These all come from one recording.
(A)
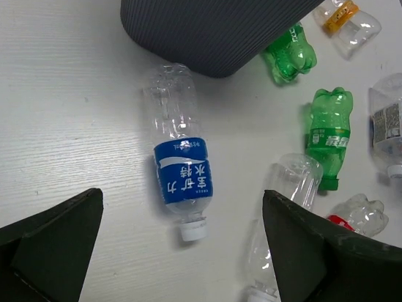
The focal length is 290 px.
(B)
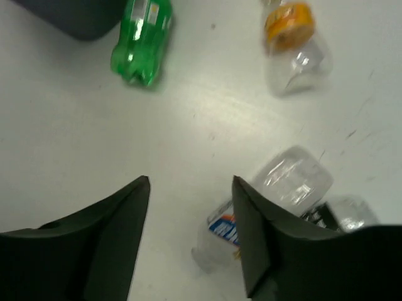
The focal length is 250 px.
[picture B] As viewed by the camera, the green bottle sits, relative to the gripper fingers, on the left.
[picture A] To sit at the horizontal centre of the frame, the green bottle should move left.
